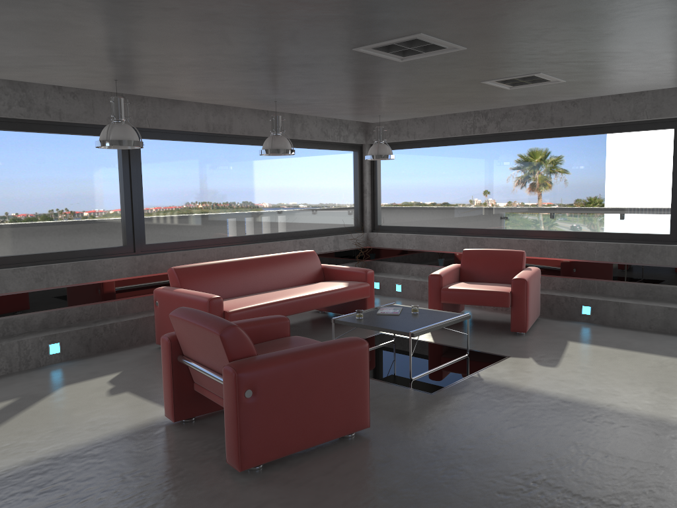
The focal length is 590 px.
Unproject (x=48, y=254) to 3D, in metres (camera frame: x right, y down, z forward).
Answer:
(-3.08, 0.01, 6.22)

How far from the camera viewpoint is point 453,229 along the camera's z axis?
9038 mm

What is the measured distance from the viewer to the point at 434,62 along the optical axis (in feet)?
14.7

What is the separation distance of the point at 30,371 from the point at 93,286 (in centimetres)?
117

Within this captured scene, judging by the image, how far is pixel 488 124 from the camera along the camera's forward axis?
8346 millimetres

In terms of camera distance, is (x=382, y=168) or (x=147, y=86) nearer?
(x=147, y=86)

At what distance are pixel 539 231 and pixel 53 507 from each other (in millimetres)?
6796

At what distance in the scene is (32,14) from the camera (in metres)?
3.12

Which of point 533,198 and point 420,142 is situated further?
point 420,142

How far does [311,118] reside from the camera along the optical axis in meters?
8.86

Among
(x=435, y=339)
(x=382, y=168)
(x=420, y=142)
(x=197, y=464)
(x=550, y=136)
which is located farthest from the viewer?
(x=382, y=168)

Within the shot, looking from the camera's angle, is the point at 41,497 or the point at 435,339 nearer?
the point at 41,497

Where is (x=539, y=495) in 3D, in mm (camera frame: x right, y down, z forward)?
(1097, 1321, 3204)

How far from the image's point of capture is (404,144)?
9511 mm

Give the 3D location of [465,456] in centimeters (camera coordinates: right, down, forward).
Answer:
(80, 127, 369)

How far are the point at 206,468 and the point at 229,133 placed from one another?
513 cm

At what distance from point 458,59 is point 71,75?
10.1ft

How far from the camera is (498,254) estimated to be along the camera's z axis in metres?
7.53

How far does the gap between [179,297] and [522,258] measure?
4.20m

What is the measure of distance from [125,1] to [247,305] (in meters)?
3.59

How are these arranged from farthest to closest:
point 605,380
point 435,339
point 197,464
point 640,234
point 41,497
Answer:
point 640,234 > point 435,339 > point 605,380 > point 197,464 > point 41,497

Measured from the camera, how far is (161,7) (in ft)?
10.0

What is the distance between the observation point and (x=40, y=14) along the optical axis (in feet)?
10.2
